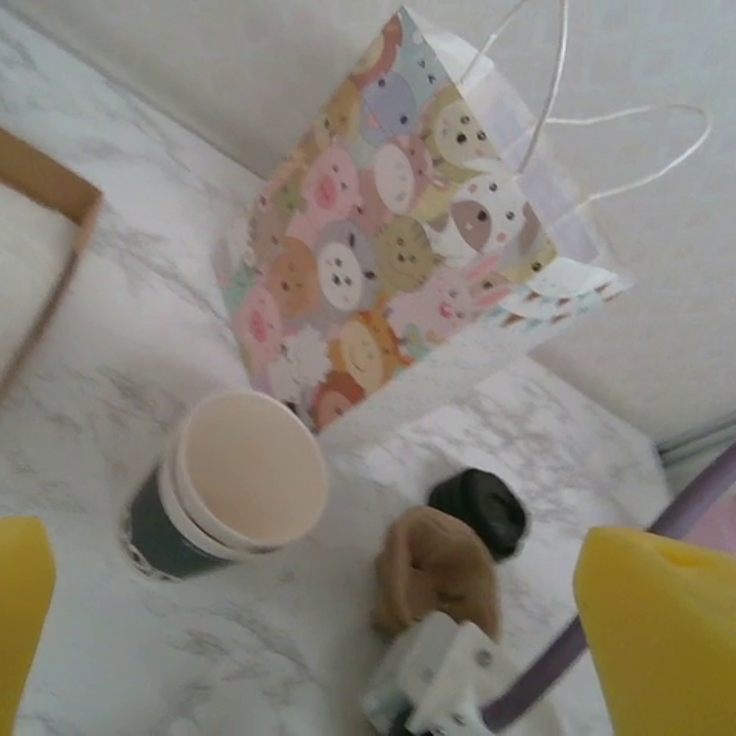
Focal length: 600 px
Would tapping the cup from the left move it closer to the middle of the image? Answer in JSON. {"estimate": "yes"}
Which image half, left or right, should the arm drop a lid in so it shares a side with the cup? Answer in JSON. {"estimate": "left"}
